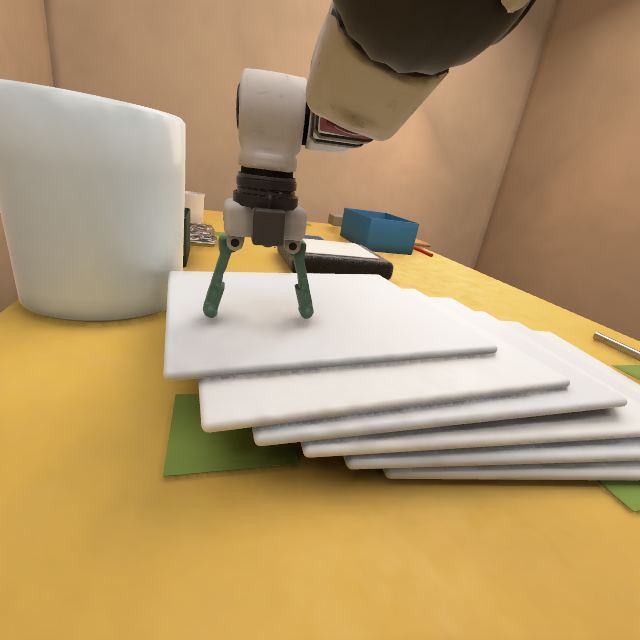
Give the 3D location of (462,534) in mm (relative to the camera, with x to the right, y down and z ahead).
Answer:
(119, 178, 299)

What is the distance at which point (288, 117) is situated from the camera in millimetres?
333

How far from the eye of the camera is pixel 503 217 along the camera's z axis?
2826 mm

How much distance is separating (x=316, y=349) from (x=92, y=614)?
265 millimetres

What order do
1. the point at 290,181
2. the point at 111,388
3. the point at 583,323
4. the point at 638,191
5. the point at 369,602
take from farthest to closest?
the point at 638,191 > the point at 583,323 > the point at 111,388 > the point at 290,181 > the point at 369,602

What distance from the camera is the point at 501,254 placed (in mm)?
2835

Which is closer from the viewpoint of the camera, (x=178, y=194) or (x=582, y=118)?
(x=178, y=194)

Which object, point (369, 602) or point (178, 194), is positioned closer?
point (369, 602)

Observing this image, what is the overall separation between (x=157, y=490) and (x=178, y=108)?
7.835ft

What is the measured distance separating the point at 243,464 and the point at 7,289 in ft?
5.827

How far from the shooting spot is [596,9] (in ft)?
7.150

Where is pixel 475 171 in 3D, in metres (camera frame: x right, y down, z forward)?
(1.197, -1.143, 2.766)

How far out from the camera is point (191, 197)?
1385 mm

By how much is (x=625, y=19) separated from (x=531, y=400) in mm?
2834

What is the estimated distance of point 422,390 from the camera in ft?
1.197

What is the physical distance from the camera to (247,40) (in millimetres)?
2071

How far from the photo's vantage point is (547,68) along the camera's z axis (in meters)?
2.489

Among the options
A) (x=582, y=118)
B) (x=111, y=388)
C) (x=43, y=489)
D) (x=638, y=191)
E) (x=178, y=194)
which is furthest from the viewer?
(x=582, y=118)

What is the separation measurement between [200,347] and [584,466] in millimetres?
419

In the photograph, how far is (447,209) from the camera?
9.293 ft

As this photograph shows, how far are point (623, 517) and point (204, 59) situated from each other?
2.576 meters

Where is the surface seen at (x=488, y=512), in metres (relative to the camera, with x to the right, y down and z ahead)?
(0.152, 0.174, 0.324)
